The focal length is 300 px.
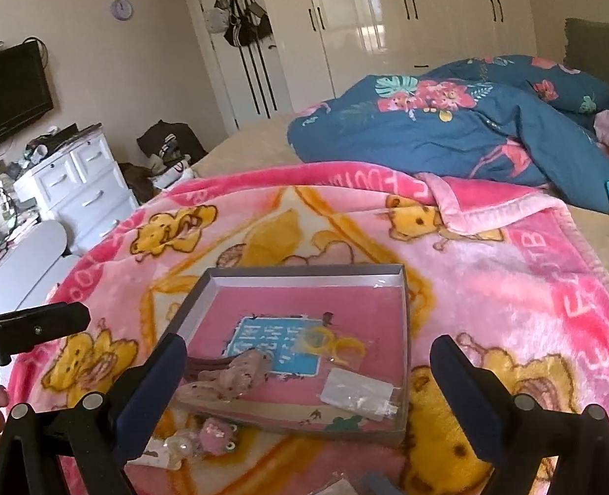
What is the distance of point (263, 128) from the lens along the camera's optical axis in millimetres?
1465

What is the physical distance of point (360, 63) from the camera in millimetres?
2222

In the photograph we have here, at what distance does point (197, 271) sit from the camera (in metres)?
0.533

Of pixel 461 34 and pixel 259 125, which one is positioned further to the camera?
pixel 461 34

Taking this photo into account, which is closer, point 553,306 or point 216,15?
point 553,306

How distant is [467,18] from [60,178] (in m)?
3.069

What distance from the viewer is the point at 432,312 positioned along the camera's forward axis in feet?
1.145

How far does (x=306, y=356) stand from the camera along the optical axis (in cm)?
34.1

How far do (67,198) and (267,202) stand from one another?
1.193 m

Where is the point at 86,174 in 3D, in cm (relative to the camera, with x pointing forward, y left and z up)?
(125.4, 114.8, 38.8)

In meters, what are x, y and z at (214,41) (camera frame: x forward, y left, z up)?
(2.724, 1.019, 2.335)

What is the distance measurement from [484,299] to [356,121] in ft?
1.580

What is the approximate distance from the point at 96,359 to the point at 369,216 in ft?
1.782

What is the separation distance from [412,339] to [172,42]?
10.646ft

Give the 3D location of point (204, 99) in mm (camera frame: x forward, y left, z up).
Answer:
(2929, 1108, 1637)

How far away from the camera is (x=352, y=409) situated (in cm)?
26.8

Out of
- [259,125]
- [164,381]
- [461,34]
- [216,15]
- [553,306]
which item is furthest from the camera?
[216,15]

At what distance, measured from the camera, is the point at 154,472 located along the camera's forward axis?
9.32 inches

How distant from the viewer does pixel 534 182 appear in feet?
1.617

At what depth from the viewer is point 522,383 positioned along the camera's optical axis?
0.234 metres

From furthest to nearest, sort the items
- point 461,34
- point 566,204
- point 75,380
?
point 461,34 > point 566,204 > point 75,380

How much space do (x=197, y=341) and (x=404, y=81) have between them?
2.278 feet

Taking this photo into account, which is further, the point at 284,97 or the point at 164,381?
the point at 284,97
